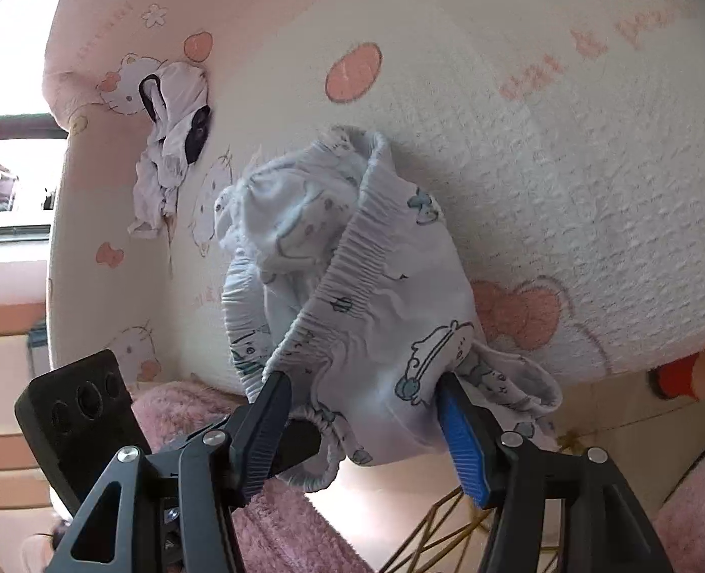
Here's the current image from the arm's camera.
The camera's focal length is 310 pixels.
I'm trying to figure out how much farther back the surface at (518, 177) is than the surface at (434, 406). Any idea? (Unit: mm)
24 mm.

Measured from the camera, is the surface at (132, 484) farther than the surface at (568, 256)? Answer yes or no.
No.

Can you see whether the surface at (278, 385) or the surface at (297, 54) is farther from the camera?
The surface at (297, 54).

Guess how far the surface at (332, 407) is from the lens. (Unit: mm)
118 mm.

